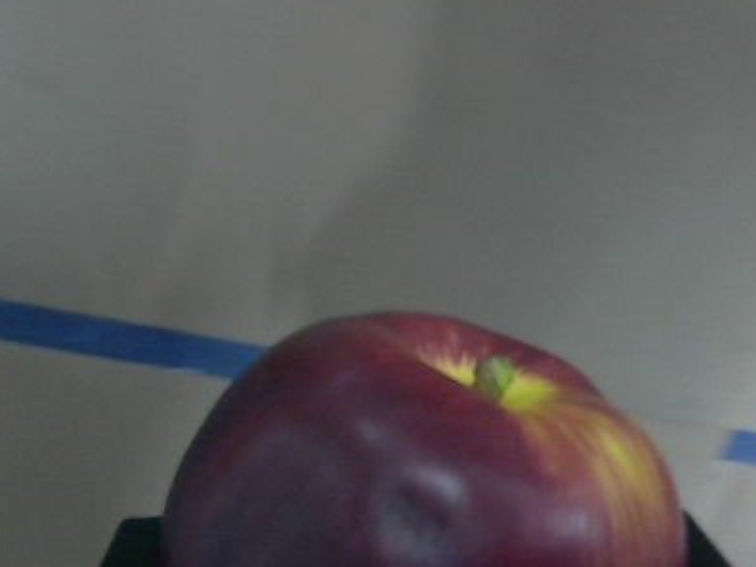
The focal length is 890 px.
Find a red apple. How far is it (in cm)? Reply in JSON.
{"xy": [411, 497], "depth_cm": 13.5}
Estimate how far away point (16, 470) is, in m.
0.222
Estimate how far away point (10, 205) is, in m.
0.208
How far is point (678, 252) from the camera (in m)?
0.240
